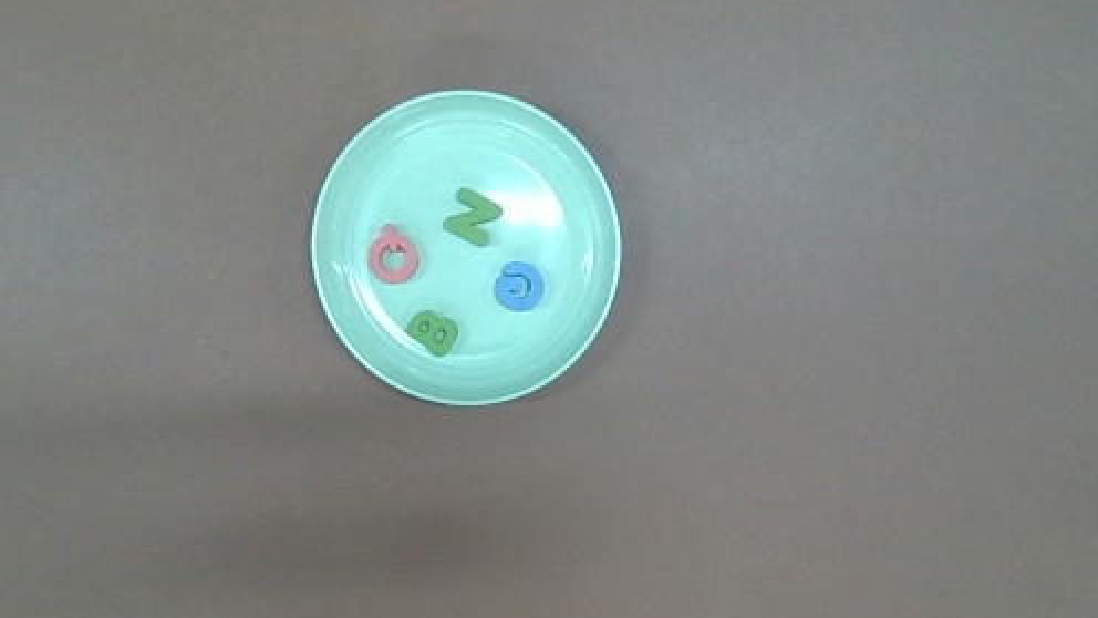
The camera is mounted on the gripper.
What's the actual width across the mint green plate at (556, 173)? 19.9cm
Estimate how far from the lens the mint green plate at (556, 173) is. 55.5cm
